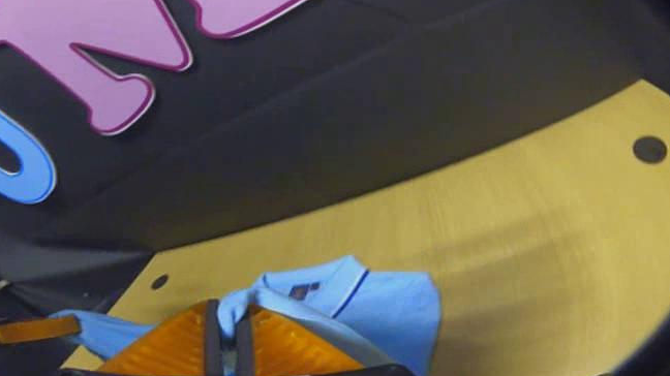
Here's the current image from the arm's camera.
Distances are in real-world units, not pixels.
Pixel (x=317, y=117) and pixel (x=401, y=276) are 0.24 meters apart.
Pixel (x=93, y=41) lies at roughly 0.28 meters from the camera.
Looking at pixel (x=401, y=276) and pixel (x=229, y=288), the one further back is pixel (x=229, y=288).
The range from the camera to pixel (x=292, y=56) is 0.34 meters.
For pixel (x=344, y=47) versus pixel (x=148, y=187), the deeper object is pixel (x=148, y=187).
Pixel (x=317, y=117) is at a depth of 0.41 meters.
